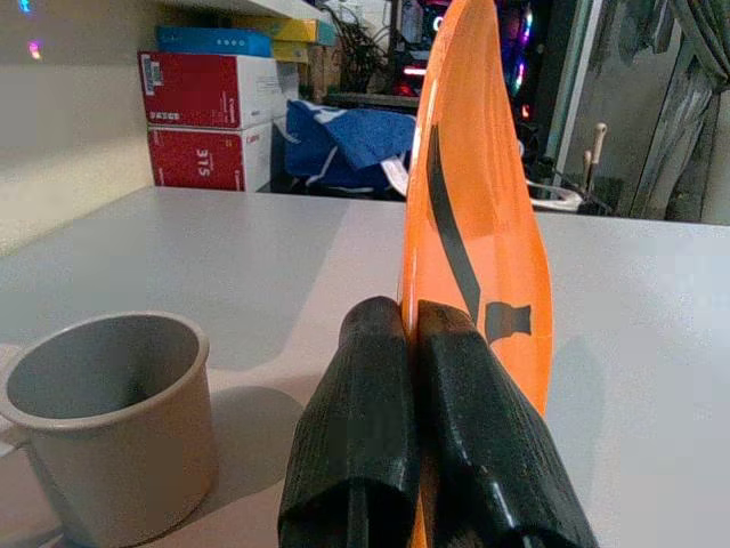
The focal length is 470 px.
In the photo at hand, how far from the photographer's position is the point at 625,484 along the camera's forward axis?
0.824 ft

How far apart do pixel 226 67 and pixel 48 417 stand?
0.613m

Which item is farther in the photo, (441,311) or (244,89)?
(244,89)

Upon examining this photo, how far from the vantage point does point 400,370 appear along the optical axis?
0.070 m

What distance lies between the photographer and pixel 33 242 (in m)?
0.526

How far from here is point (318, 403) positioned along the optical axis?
0.222 feet

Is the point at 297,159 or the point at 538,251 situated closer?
the point at 538,251

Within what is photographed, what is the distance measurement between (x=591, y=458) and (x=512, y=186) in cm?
16.9

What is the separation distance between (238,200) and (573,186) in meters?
0.667

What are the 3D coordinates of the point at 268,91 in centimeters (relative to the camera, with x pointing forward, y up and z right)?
(82.2, 32.5, -17.9)

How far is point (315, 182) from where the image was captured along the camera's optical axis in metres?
0.830

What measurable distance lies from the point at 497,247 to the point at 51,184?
56.3 cm

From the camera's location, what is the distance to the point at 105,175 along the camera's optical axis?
2.115 ft

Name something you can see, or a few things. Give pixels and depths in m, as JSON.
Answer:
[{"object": "grey cup", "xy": [108, 424], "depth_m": 0.174}]

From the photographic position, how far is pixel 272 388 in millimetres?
314

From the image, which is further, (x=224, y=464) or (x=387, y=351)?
(x=224, y=464)

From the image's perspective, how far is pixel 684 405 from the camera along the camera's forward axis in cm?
31.5

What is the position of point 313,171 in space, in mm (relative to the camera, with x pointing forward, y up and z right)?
(827, 183, -100)
